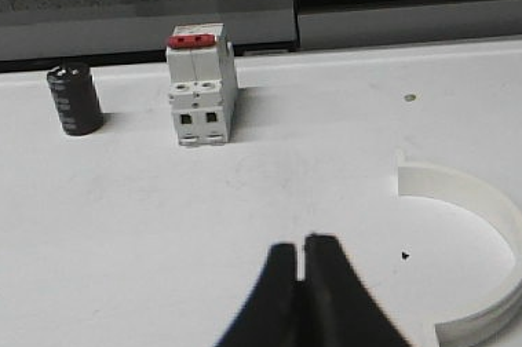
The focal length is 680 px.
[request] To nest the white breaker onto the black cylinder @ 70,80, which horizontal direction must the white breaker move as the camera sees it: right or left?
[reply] left
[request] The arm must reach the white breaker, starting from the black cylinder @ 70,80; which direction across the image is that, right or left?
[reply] right
